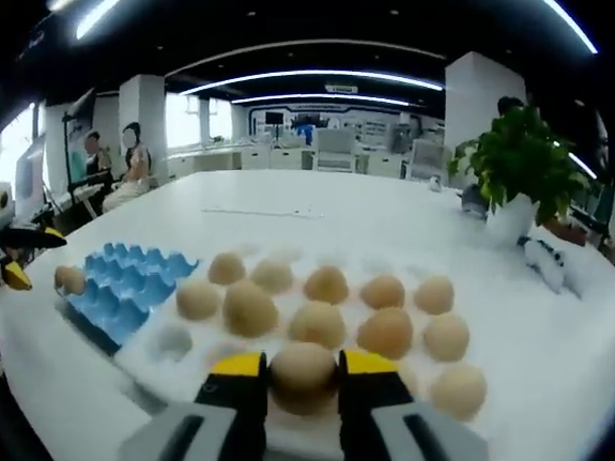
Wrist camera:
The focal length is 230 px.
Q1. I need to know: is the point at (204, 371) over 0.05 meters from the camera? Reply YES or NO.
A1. YES

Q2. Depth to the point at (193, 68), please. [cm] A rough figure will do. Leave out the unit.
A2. 346

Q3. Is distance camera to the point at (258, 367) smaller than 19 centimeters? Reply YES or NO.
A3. YES

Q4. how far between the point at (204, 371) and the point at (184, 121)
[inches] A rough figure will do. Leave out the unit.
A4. 245

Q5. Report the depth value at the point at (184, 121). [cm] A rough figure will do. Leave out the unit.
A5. 466

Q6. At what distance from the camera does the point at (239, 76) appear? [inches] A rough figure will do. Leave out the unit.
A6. 164

